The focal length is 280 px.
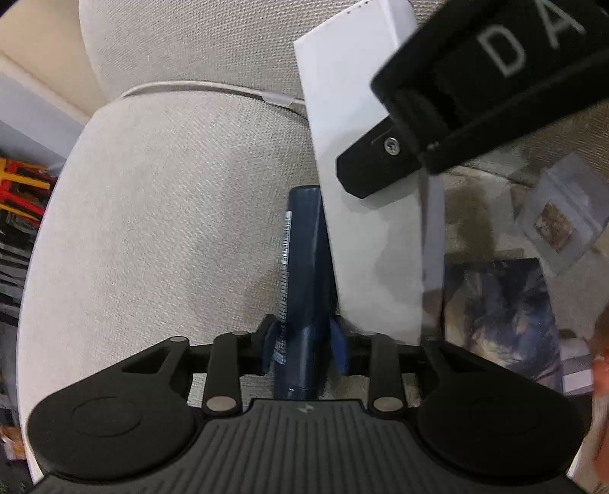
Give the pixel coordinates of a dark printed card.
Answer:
(499, 311)

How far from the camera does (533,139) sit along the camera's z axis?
108 millimetres

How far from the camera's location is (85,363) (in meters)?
0.19

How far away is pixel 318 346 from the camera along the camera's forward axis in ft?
0.43

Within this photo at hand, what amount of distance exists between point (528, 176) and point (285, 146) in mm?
165

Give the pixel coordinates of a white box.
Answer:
(374, 253)

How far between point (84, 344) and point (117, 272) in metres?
0.08

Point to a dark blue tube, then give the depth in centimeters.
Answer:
(304, 266), 13.4 centimeters

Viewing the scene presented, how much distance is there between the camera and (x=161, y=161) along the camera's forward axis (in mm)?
200

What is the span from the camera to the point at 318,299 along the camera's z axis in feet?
0.43

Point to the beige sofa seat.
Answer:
(171, 227)

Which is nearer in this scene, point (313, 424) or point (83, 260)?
point (313, 424)

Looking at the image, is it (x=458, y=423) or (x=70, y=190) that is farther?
(x=70, y=190)

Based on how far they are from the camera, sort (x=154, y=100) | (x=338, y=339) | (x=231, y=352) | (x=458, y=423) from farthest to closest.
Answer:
(x=154, y=100), (x=338, y=339), (x=231, y=352), (x=458, y=423)

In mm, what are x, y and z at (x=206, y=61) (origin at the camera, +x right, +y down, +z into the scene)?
(-63, -125, 145)

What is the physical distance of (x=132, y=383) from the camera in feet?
0.19

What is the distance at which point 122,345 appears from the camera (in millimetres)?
190

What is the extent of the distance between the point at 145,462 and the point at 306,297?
0.337 ft

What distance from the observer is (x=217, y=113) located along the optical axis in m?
0.18

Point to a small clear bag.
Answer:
(555,224)

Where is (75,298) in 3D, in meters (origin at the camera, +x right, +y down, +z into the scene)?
(-0.215, 0.043, 0.197)

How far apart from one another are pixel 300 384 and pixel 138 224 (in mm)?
175
